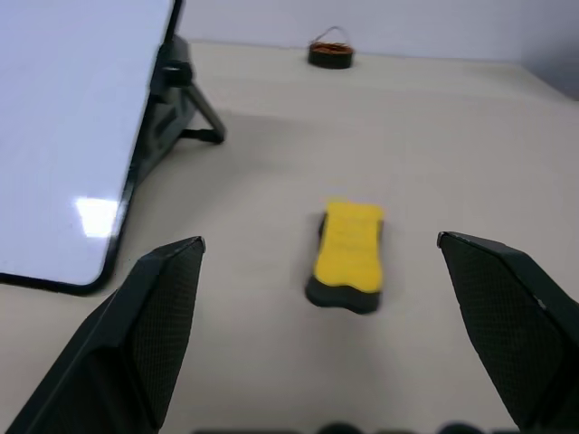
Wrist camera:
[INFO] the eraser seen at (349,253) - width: 3.4 centimeters
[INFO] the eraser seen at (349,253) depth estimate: 19.4 centimeters
